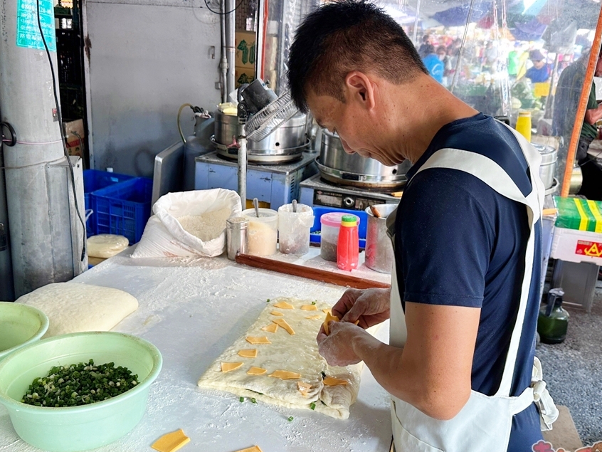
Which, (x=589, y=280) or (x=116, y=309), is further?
(x=589, y=280)

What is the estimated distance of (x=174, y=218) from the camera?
2252 mm

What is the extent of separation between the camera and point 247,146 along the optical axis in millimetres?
3615

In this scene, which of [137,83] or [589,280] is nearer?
[589,280]

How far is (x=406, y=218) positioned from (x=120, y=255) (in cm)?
170

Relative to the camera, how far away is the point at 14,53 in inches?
71.6

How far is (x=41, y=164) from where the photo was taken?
1.94 metres

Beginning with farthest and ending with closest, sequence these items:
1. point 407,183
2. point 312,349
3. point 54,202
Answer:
point 54,202
point 312,349
point 407,183

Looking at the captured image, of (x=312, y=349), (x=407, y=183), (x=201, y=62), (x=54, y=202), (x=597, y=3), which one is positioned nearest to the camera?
(x=407, y=183)

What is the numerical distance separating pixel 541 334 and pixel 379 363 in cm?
299

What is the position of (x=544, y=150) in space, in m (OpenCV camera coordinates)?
(1.52, -0.47, 3.44)

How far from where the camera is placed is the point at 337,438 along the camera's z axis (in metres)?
1.28

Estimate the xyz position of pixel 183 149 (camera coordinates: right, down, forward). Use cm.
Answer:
(-91, -59, 423)

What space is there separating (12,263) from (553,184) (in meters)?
3.39

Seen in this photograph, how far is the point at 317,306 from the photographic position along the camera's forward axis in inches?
75.4

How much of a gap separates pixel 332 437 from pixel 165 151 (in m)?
3.16

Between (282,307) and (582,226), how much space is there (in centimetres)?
271

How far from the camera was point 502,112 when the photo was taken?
3.93 m

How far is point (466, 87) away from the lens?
13.0ft

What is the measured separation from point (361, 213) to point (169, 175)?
1.91 m

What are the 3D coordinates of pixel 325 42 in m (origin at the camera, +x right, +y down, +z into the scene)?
(0.05, -0.37, 1.09)

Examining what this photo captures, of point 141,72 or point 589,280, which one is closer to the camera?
point 589,280

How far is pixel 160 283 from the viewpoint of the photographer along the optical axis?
2.05 m
